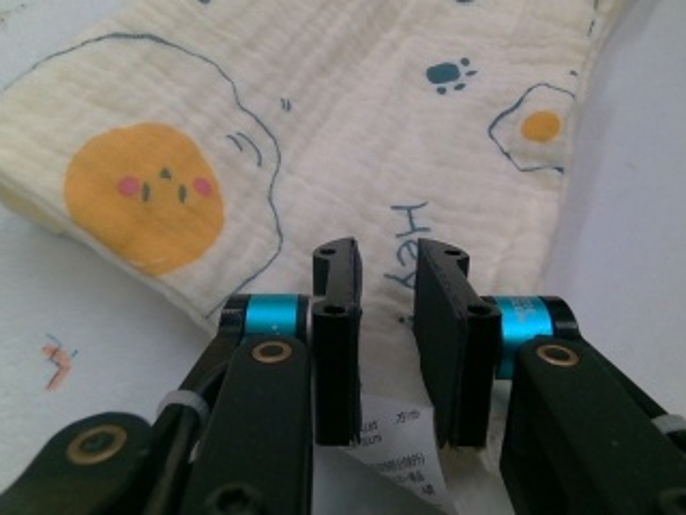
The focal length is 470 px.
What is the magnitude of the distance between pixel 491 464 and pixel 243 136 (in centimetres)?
10.1

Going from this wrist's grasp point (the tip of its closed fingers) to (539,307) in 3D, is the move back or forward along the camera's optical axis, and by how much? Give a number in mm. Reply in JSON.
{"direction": "back", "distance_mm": 35}

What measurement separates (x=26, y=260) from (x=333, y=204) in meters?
0.081

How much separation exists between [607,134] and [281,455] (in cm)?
15.0

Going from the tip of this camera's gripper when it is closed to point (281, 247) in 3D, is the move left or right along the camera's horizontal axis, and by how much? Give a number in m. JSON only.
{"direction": "left", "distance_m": 0.023}

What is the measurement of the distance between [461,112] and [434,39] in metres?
0.036

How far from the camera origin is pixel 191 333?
11.2cm

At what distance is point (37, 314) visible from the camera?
0.370 ft

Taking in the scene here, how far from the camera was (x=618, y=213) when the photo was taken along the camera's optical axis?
13.5 centimetres

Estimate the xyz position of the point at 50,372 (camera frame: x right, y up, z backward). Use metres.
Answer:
(-0.067, -0.026, -0.106)

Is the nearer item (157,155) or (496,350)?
(496,350)

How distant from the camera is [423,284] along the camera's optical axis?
9.1 cm

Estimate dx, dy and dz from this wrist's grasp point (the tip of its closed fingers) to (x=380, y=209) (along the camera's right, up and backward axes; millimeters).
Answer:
(0, 19, -2)

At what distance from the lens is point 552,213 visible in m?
0.131

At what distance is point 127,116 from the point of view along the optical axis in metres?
0.114

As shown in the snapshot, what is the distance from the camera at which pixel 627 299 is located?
122mm

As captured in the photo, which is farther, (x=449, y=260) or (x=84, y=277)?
(x=84, y=277)

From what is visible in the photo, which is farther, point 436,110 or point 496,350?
point 436,110

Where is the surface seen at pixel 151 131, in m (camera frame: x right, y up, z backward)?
(-0.048, 0.031, -0.116)

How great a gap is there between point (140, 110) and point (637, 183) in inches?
5.64

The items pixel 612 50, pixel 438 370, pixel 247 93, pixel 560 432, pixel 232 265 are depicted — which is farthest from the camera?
pixel 612 50

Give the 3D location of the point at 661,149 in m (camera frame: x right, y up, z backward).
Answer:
(0.102, 0.035, -0.148)

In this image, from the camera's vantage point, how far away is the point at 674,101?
159 millimetres

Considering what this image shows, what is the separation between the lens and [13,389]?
4.10 inches

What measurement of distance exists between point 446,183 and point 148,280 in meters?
0.080

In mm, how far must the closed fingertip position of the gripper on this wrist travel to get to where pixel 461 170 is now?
46

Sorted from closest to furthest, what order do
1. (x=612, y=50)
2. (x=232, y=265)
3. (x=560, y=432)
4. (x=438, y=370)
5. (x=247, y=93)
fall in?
(x=560, y=432)
(x=438, y=370)
(x=232, y=265)
(x=247, y=93)
(x=612, y=50)
